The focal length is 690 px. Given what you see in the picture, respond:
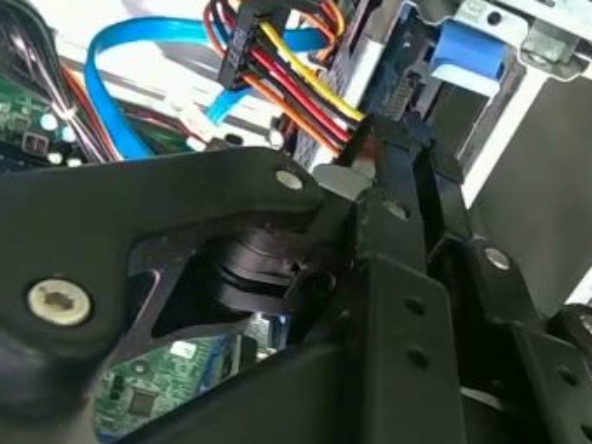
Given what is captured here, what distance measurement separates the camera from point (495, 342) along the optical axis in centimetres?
10.2

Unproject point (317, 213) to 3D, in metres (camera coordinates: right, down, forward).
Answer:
(0.004, -0.001, 0.114)

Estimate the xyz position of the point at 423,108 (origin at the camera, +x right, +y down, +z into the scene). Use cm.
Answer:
(3.2, -2.9, 17.2)

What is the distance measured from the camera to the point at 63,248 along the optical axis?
78 millimetres

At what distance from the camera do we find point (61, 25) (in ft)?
1.055

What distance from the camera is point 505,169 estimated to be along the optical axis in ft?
1.002

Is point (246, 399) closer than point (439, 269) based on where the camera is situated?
Yes

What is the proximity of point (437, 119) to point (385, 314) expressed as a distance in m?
0.099

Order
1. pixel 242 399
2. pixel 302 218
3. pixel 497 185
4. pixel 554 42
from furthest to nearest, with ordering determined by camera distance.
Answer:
1. pixel 497 185
2. pixel 554 42
3. pixel 302 218
4. pixel 242 399

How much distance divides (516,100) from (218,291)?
0.096m

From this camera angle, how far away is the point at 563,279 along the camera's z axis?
8.87 inches

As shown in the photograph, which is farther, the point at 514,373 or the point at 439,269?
the point at 439,269

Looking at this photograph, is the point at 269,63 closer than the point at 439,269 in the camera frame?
No

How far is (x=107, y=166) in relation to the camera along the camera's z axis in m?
0.093

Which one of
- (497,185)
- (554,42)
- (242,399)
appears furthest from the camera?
(497,185)

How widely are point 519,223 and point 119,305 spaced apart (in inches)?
9.02

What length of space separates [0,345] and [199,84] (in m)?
0.281

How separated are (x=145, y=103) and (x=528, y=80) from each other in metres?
0.205

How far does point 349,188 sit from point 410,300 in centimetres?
3.8

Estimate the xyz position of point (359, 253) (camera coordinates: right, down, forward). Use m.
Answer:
(0.009, 0.005, 0.101)

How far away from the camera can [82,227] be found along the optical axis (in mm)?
82

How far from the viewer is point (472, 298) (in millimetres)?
110

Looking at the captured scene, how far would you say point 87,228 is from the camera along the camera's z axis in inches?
3.22
